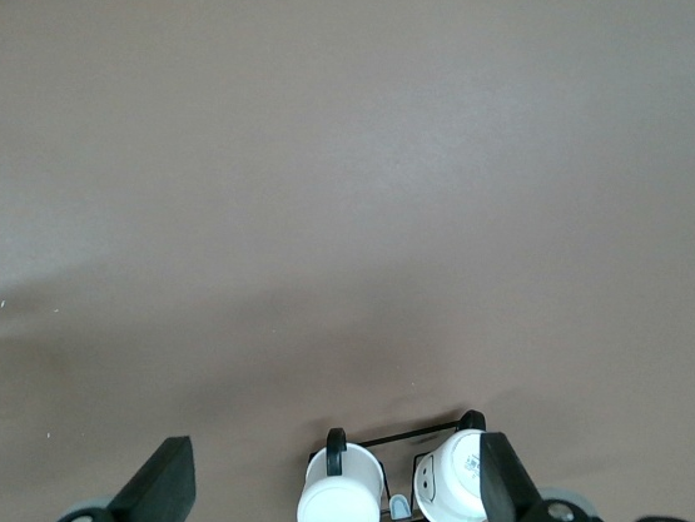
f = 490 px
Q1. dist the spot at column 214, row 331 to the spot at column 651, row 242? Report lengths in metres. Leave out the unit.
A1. 0.543

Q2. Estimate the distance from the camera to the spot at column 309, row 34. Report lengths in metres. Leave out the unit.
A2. 0.557

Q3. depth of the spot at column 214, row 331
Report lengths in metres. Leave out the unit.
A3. 0.606

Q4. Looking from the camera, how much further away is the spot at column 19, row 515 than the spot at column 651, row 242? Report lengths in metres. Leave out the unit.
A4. 0.087

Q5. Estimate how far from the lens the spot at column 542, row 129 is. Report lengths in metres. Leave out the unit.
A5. 0.555

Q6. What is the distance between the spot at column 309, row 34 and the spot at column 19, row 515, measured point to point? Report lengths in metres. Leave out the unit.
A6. 0.716

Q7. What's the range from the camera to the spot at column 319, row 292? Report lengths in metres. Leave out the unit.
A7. 0.593

